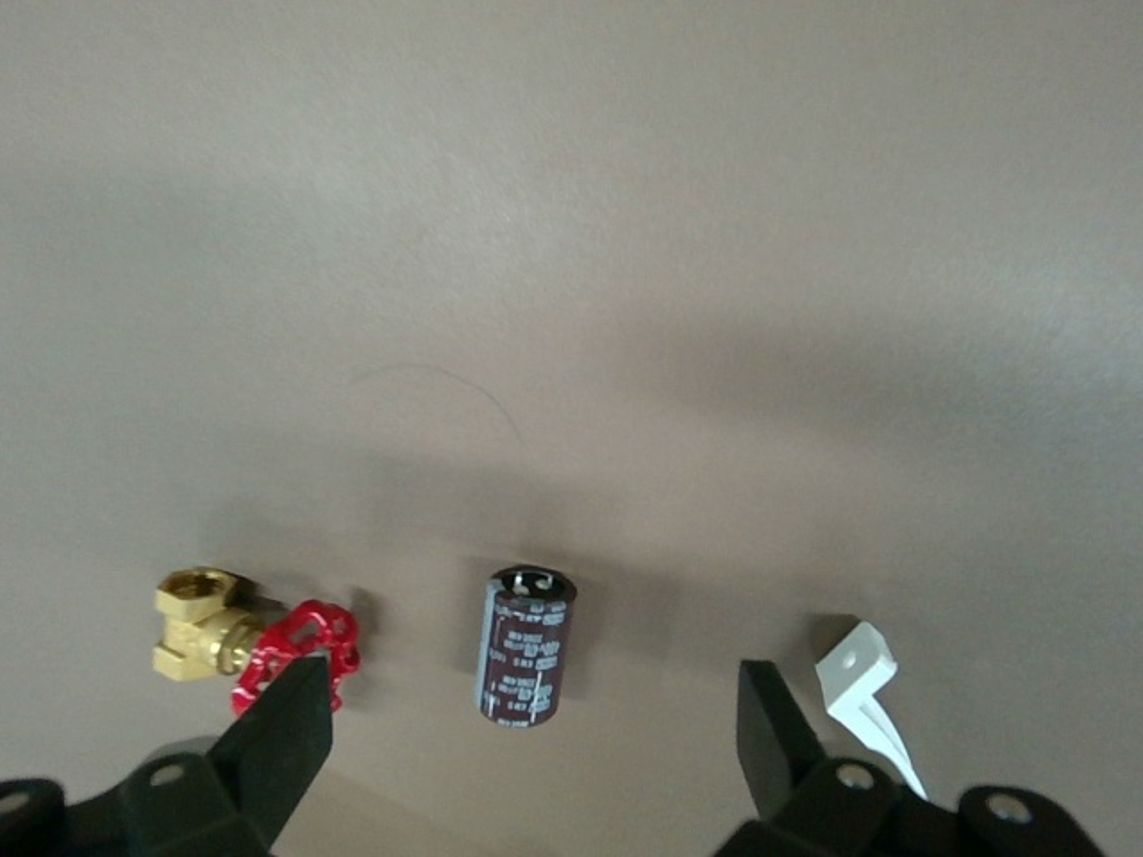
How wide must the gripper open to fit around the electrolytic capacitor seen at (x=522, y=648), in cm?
Approximately 2.8 cm.
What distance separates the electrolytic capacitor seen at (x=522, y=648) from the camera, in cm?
Approximately 22.3 cm.
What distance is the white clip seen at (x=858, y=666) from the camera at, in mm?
Approximately 216 mm.
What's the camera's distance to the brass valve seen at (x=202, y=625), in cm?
Approximately 24.5 cm.
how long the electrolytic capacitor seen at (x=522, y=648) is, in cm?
Approximately 5.3 cm.
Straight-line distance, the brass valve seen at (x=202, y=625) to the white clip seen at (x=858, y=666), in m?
Approximately 0.223 m.
